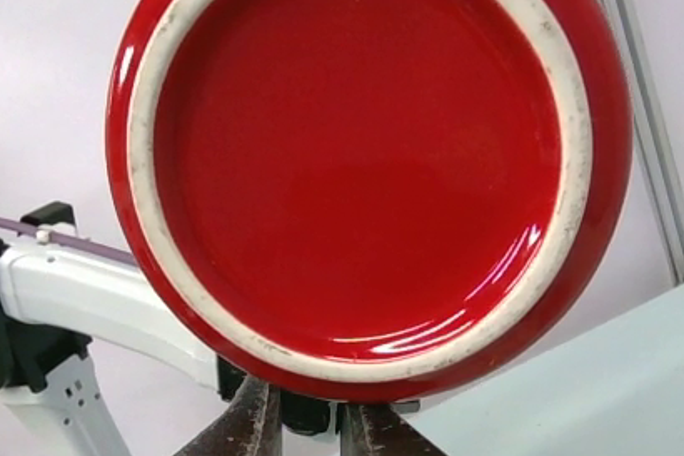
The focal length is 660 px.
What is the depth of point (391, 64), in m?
0.10
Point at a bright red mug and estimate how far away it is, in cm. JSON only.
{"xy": [371, 121], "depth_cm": 10.0}
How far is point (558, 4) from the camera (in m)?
0.09
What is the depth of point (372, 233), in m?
0.10
